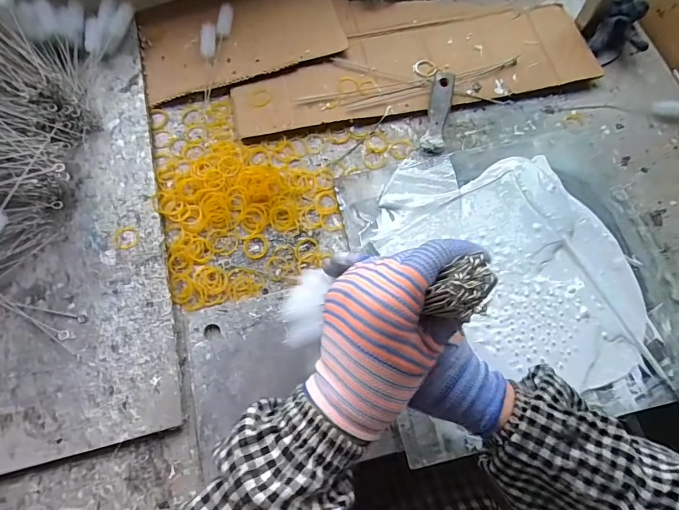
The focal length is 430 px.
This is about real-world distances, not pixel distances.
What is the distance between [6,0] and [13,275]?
0.33 metres

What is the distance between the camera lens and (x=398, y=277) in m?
0.25

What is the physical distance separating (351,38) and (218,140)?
0.24 meters

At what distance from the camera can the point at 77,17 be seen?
0.57 m

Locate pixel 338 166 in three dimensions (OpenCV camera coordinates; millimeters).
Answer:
(-1, -113, 547)

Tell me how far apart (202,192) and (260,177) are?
75 millimetres

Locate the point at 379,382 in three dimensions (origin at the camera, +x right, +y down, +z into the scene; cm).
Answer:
(2.4, 7.5, 25.1)

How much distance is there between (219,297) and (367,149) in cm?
26.4

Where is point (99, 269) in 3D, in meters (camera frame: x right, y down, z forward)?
(-0.275, 0.017, 0.489)

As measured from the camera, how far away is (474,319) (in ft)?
1.54

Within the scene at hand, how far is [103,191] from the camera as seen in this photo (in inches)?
20.59

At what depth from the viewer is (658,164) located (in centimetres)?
53.6

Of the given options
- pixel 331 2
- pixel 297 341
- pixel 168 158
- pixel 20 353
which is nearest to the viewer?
pixel 297 341

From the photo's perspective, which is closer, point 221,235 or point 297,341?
point 297,341

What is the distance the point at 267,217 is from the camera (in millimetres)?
520

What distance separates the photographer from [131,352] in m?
0.46

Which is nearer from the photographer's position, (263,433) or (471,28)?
(263,433)

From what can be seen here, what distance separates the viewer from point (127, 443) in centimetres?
43.4

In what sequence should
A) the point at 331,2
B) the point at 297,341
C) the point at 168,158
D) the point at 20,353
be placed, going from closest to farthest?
the point at 297,341 → the point at 20,353 → the point at 168,158 → the point at 331,2

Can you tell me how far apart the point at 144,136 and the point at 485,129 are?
44.4 centimetres

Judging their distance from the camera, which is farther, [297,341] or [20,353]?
[20,353]

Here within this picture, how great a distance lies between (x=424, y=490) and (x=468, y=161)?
40.1 cm

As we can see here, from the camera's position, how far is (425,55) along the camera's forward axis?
1.952 feet
